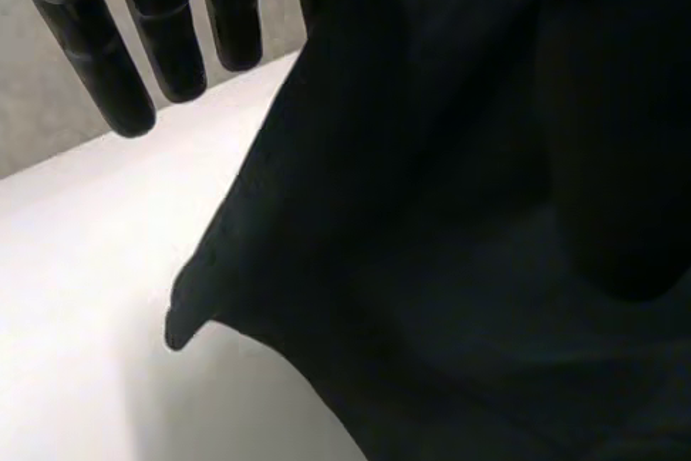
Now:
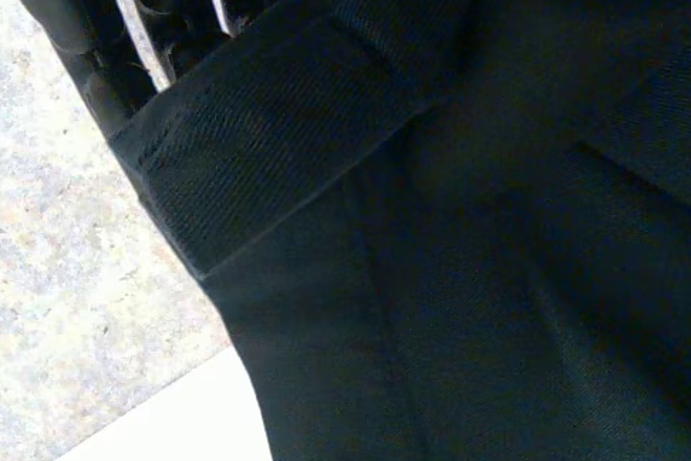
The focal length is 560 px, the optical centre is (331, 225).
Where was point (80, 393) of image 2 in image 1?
[42, 110]
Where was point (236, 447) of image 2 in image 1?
[198, 156]
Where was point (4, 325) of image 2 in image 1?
out of view
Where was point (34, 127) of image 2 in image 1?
out of view
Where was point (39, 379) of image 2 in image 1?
out of view
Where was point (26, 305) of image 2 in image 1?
out of view
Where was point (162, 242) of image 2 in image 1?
out of view
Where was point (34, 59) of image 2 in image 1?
out of view
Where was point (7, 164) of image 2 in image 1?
out of view
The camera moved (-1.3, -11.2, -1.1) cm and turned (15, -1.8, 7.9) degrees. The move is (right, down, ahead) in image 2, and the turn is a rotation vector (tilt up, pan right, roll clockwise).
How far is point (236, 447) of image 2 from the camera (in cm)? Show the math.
Same point in image 1: (198, 156)
Lens distortion: small
With the camera's turn undone = (198, 156) rotated by (-15, 1.8, -7.9) degrees = (218, 321)
Shift in y = 321 − 447 = -126 px
Pixels from centre = 321 − 225 = 96 px
Depth = (focal length × move down − pixels from centre × move ahead) ÷ shift = (560 × (-11.2) − 96 × (-1.1)) ÷ (-126) = (-6272 − (-105.6)) ÷ (-126) = -6166.4 ÷ (-126) = 48.9 cm
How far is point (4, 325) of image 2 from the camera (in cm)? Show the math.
Same point in image 1: out of view, so can't triangulate
Depth by eye ≈ 59.5 cm
